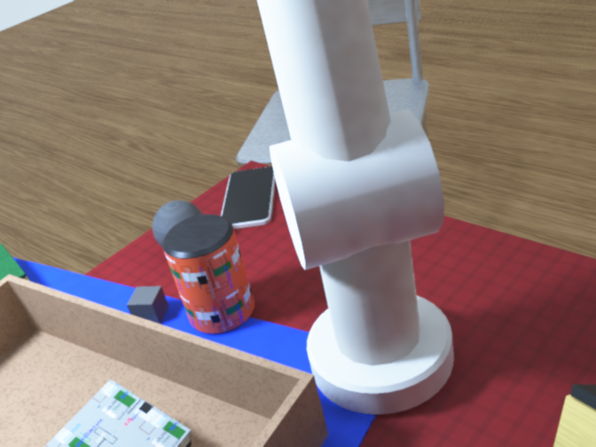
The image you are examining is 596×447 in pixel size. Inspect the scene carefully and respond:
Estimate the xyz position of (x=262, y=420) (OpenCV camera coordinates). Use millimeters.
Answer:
(-32, 178, 624)

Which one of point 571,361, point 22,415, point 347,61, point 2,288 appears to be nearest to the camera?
point 347,61

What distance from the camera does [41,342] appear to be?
2.538ft

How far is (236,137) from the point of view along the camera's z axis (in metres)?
2.841

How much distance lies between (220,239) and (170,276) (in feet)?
0.604

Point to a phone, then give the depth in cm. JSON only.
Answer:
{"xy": [249, 197], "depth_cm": 94.7}

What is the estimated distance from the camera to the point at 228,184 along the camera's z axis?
98.7cm

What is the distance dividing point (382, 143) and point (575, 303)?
0.990ft

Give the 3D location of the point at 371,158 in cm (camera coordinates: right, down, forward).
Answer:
(5.4, -4.8, 50.6)

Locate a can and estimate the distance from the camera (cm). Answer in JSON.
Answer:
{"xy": [209, 273], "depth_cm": 68.7}

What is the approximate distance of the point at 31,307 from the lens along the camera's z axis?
76.6 centimetres

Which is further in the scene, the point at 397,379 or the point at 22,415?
the point at 22,415

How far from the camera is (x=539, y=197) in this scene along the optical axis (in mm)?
2107

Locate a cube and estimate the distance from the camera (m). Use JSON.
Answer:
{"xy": [148, 303], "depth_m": 0.751}

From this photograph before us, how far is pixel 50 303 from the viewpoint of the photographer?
73.3 cm

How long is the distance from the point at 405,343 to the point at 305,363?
11.7cm

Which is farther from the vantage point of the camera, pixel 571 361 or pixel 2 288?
pixel 2 288

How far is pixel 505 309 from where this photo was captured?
2.267 ft

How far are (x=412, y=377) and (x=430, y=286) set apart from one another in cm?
16.9

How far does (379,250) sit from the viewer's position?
0.542 m
